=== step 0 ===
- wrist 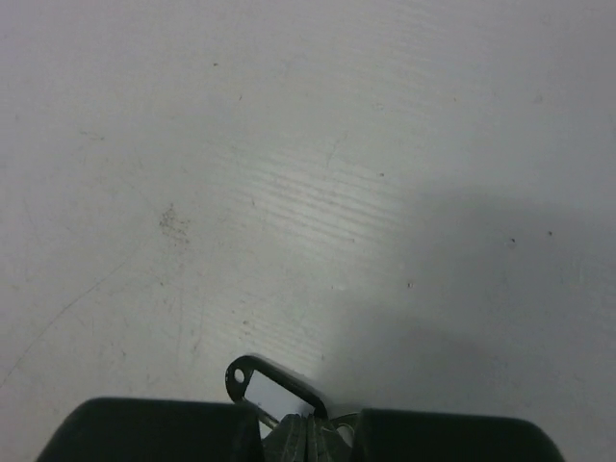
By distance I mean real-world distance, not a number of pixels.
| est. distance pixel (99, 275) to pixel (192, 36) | 11.5 cm |
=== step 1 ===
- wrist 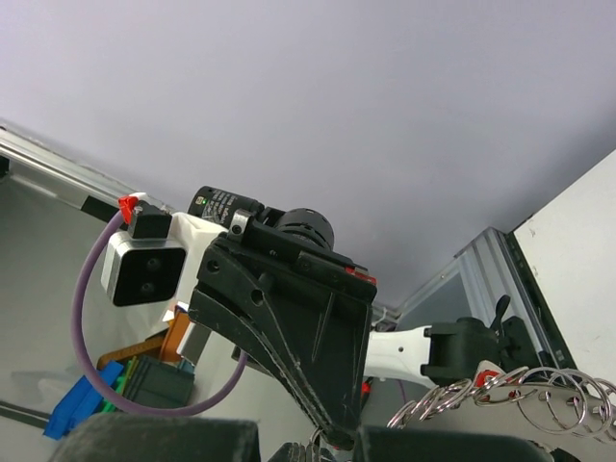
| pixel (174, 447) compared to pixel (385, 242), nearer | pixel (174, 447) |
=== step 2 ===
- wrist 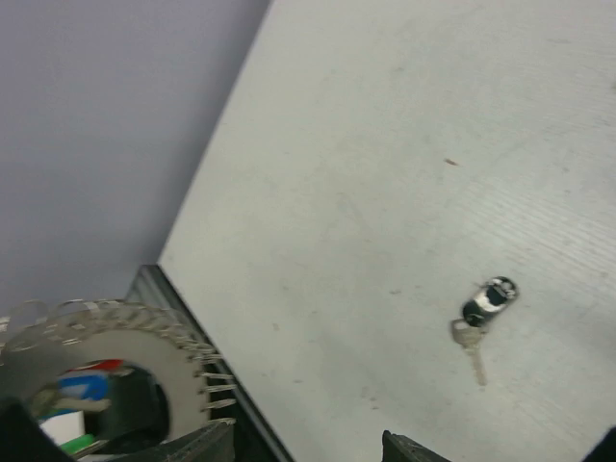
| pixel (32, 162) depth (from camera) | 46.3 cm |
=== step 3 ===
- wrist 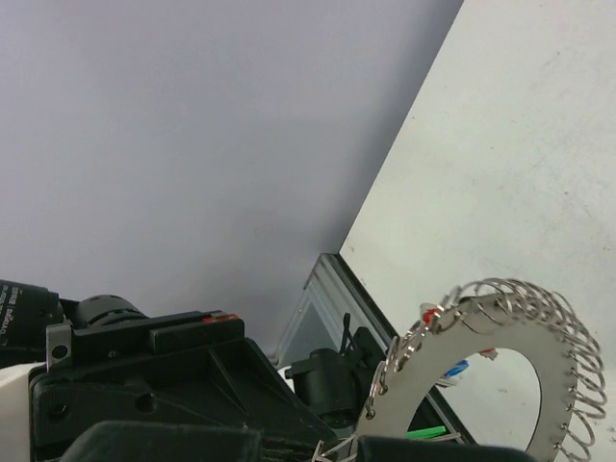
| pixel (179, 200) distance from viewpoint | 46.1 cm |
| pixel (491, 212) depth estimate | 35.5 cm |
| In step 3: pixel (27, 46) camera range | 33.2 cm |
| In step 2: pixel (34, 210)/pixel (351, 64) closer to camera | pixel (351, 64) |
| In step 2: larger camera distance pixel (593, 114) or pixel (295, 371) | pixel (295, 371) |
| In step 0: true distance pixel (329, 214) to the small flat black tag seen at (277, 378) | 6.9 cm |
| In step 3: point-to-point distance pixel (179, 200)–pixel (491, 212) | 34.6 cm |
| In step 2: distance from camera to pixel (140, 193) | 55.8 cm |
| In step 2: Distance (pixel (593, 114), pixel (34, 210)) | 60.1 cm |
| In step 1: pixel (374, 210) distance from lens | 57.2 cm |
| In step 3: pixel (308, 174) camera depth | 49.3 cm |
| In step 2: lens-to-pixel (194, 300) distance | 56.9 cm |
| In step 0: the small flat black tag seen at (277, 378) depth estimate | 15.1 cm |
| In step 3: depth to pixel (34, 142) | 38.0 cm |
